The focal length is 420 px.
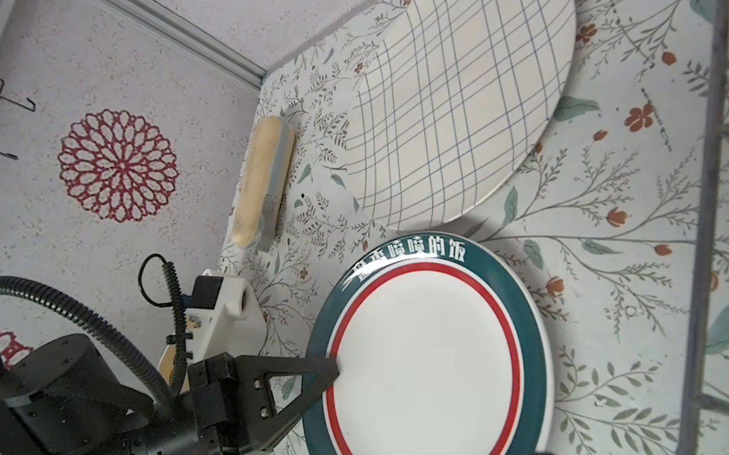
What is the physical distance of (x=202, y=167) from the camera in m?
0.78

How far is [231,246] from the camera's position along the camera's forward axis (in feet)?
2.24

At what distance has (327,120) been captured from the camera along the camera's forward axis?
1.865 ft

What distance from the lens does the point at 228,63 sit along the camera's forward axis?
2.610 ft

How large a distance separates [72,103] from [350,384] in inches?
23.96

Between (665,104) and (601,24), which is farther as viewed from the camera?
(601,24)

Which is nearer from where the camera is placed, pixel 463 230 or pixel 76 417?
pixel 76 417

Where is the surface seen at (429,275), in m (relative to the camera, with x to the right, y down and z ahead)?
(0.051, 0.036, 0.333)

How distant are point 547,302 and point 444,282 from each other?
75mm

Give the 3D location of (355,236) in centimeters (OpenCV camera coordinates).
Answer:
(-1.0, 1.0, 45.6)

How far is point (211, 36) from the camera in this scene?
76.5cm

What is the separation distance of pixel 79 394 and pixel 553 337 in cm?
29.7

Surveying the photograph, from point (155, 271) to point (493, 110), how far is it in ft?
1.99

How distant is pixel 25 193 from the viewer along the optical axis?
0.61 metres

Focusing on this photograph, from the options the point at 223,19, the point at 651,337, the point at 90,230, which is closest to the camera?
the point at 651,337

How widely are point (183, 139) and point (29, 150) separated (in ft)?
0.72

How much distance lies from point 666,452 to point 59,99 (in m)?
0.80

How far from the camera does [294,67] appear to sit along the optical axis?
694 millimetres

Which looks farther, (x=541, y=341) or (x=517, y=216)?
(x=517, y=216)

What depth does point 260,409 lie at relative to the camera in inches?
11.98

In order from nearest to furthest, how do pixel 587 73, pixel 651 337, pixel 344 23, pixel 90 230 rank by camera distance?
pixel 651 337
pixel 587 73
pixel 344 23
pixel 90 230

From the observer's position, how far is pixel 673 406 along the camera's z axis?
0.22 meters

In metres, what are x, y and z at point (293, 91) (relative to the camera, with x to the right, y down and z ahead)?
(-0.110, -0.198, 0.672)
